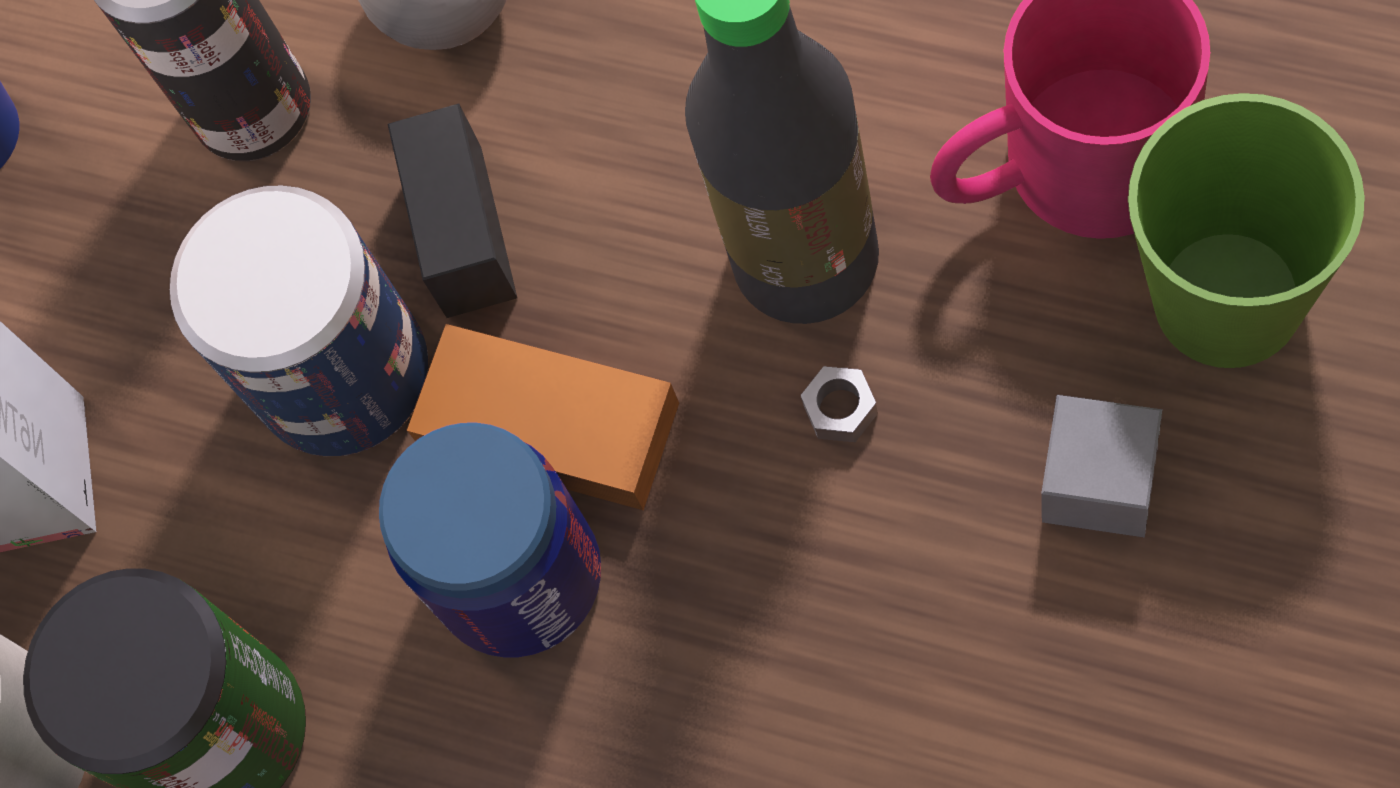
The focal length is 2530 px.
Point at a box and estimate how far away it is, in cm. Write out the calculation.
Position in the image: (452, 211)
Edge pixels: (427, 112), (475, 309)
Apparent span = √((475 − 427)² + (309 − 112)²) = 203 px
Physical span ≈ 8.1 cm
Distance from the camera = focal length × physical span ÷ apparent span = 2530 × 8.1 ÷ 203 = 101.0 cm
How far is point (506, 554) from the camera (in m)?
0.894
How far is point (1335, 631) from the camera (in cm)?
94.6
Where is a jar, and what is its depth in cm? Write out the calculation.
Position in the image: (490, 539)
Edge pixels: (423, 602), (558, 476)
Apparent span = √((558 − 423)² + (602 − 476)²) = 185 px
Physical span ≈ 6.7 cm
Distance from the camera = focal length × physical span ÷ apparent span = 2530 × 6.7 ÷ 185 = 91.6 cm
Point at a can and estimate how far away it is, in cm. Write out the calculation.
Position in the image: (299, 320)
Edge pixels: (226, 382), (376, 262)
Apparent span = √((376 − 226)² + (382 − 262)²) = 192 px
Physical span ≈ 7.1 cm
Distance from the camera = focal length × physical span ÷ apparent span = 2530 × 7.1 ÷ 192 = 93.6 cm
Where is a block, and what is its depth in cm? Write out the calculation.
Position in the image: (1100, 465)
Edge pixels: (1091, 529), (1109, 402)
Apparent span = √((1109 − 1091)² + (529 − 402)²) = 128 px
Physical span ≈ 5.1 cm
Distance from the camera = focal length × physical span ÷ apparent span = 2530 × 5.1 ÷ 128 = 100.8 cm
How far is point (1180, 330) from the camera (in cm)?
95.6
